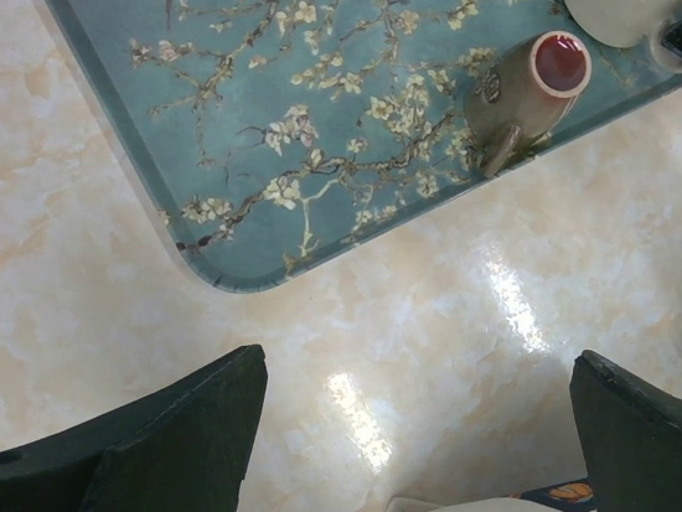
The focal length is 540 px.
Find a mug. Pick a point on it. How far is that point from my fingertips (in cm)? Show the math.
Where the fingertips would meet: pixel (413, 364), depth ≈ 14.9 cm
Mug: pixel (522, 97), depth ≈ 33.8 cm
Forward = object depth - fingertip depth = 33.8 - 14.9 = 18.9 cm
Right of the fingertips ≈ 6.9 cm
Down from the fingertips ≈ -14.4 cm
Distance = √(forward² + right² + down²) = √(18.9² + 6.9² + (-14.4)²) = 24.7 cm
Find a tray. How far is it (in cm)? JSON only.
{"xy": [282, 99], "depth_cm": 37.5}
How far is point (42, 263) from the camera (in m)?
0.346
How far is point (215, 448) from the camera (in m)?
0.114
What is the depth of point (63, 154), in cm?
35.0
